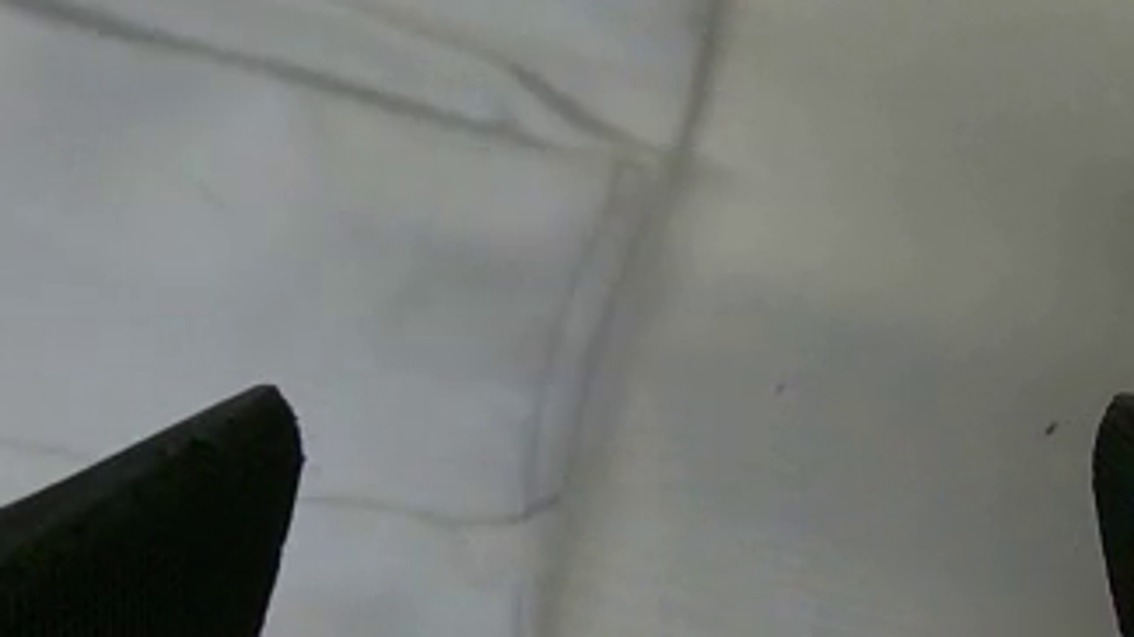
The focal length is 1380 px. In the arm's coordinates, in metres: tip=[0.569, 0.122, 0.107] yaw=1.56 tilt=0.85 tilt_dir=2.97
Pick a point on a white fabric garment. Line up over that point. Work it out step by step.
White fabric garment: pixel (96, 57)
Where the gripper would land: (625, 340)
Gap right in the image ≈ -0.086 m
Gap up in the image ≈ 0.046 m
Image right, in the arm's axes = (cos(yaw), sin(yaw)) = (cos(1.56), sin(1.56)) = (0.011, 1.000)
Image up, in the arm's axes = (-sin(yaw), cos(yaw)) = (-1.000, 0.011)
Move = gap right × image right + gap up × image up = -0.086 × (0.011, 1.000) + 0.046 × (-1.000, 0.011) = (-0.047, -0.085) m
Target = tip + move = (0.569, 0.122) + (-0.047, -0.085) = (0.522, 0.037) m
Distance to move = √((-0.047)² + (-0.085)²) = 0.097 m
Lined up before the move (within 0.02 m)? 0.097 ≥ 0.02, so no
